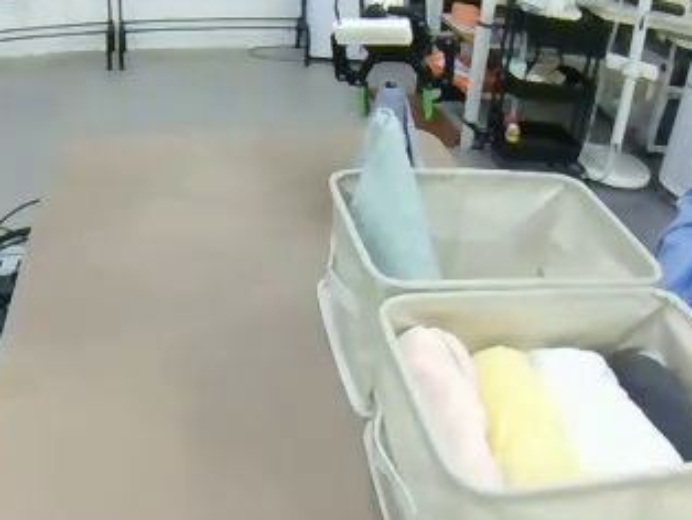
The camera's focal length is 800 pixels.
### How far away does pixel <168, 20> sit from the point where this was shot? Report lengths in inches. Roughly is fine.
168 in

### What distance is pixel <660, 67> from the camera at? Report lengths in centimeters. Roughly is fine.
324 cm

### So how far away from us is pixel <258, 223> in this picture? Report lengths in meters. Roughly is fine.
0.99 m

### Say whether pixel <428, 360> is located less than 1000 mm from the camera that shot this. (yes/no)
Yes

